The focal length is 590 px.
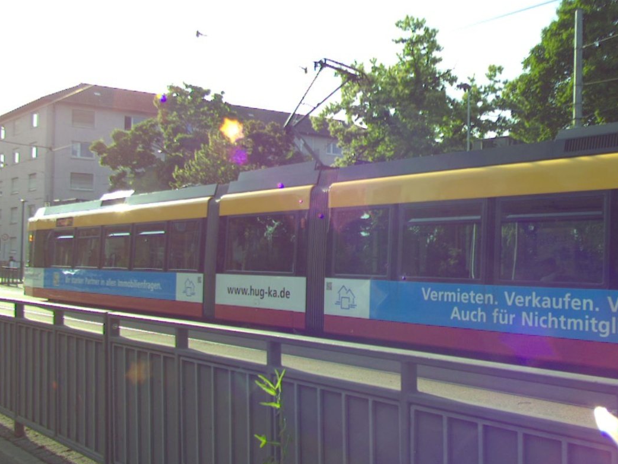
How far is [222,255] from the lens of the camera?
43.4ft

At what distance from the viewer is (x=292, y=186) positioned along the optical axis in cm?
1187

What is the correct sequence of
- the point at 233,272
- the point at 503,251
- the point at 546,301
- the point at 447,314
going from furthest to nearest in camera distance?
the point at 233,272
the point at 447,314
the point at 503,251
the point at 546,301

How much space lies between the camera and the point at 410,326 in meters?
9.40

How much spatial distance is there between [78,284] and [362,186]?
11508 mm

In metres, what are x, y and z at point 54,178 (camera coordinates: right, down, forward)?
(-23.08, -4.73, 56.50)

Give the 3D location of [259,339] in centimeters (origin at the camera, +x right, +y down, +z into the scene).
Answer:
(-99, 214, 1223)

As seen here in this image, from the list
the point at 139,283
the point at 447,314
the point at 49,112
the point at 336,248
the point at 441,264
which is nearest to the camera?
the point at 447,314

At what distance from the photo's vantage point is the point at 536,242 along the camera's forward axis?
1058cm

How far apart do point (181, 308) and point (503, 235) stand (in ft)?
27.7

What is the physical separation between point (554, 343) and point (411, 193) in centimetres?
326

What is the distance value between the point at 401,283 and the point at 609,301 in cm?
332

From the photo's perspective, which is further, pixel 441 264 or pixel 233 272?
pixel 233 272

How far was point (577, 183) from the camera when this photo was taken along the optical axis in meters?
7.59

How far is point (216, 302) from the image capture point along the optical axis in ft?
43.5

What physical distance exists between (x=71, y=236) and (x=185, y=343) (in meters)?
13.8

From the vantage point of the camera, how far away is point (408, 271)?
31.4ft

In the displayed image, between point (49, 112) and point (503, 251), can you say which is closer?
point (503, 251)

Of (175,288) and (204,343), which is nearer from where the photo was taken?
(204,343)

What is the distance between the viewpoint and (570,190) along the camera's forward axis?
765 centimetres

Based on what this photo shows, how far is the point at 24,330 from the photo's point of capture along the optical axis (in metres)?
10.6

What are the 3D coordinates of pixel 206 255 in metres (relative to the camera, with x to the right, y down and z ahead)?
(-2.31, 0.53, 13.73)

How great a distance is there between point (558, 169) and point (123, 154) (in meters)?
32.9
